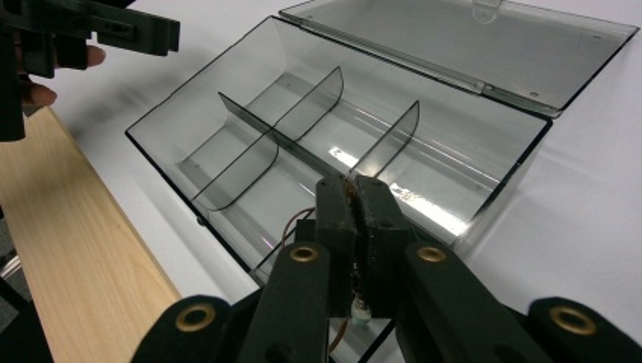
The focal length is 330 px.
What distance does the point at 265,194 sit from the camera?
19.7cm

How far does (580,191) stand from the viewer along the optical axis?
0.155 metres

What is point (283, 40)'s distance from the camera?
0.757 feet

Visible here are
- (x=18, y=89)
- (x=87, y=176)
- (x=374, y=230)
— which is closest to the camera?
(x=374, y=230)

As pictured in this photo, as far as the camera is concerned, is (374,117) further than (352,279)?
Yes

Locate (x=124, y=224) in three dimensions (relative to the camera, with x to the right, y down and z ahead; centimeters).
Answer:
(-14.5, 3.2, 24.3)

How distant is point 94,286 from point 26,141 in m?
0.229

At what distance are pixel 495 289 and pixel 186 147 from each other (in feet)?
0.659

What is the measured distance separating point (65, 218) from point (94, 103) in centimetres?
11.0

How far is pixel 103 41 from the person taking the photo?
205 millimetres

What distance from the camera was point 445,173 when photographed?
17.6cm

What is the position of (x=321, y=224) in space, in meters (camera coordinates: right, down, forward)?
(0.000, 0.010, 0.076)

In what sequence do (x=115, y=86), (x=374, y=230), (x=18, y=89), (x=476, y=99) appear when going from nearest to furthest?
(x=374, y=230), (x=476, y=99), (x=18, y=89), (x=115, y=86)

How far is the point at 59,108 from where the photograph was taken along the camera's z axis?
31.6 centimetres

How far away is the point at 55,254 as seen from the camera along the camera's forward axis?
24.6 cm

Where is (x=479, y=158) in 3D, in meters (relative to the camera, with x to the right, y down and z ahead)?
(0.085, -0.012, 0.175)

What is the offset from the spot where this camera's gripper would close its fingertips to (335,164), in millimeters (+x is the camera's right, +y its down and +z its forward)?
(0, -17, 84)

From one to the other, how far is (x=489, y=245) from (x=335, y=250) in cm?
10.9

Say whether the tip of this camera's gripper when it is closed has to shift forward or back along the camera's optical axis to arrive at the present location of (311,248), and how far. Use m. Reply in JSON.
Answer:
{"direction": "back", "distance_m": 0.043}

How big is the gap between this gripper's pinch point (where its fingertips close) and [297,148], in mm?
76

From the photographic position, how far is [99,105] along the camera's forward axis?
0.301m

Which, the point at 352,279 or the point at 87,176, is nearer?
the point at 352,279

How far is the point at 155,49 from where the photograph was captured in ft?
0.701

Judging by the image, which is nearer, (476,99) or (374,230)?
(374,230)

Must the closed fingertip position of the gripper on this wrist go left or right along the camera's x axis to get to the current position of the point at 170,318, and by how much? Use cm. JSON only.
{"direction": "left", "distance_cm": 3.4}

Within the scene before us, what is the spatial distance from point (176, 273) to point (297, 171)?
9.0 centimetres

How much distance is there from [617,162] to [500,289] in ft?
0.287
